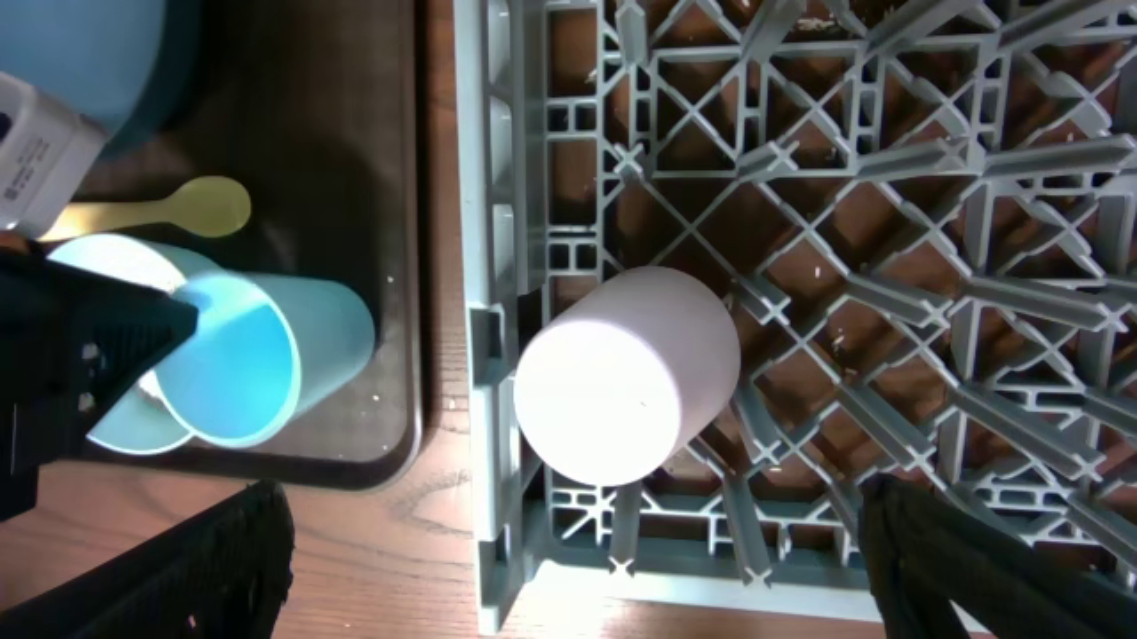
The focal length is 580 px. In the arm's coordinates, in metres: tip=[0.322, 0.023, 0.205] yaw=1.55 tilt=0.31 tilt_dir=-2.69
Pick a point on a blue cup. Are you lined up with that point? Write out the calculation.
Blue cup: at (270, 364)
Where the gripper would land: (604, 388)
Offset right in the image: about -0.183 m
Offset up in the image: about -0.023 m, after correcting for the viewing angle (in raw pixels, the point is above the landing spot)
Image right, in the arm's axes = (cos(yaw), sin(yaw)) = (cos(1.55), sin(1.55)) = (0.021, 1.000)
Image up, in the arm's axes = (-sin(yaw), cos(yaw)) = (-1.000, 0.021)
Move = offset right * image right + offset up * image up = -0.183 * (0.021, 1.000) + (-0.023) * (-1.000, 0.021) = (0.019, -0.183) m
Target = tip + move = (0.322, 0.023) + (0.019, -0.183) = (0.341, -0.160) m
Length of the move = sqrt(0.019^2 + (-0.183)^2) = 0.184 m
Lined up (within 0.02 m)? 0.184 >= 0.02, so no
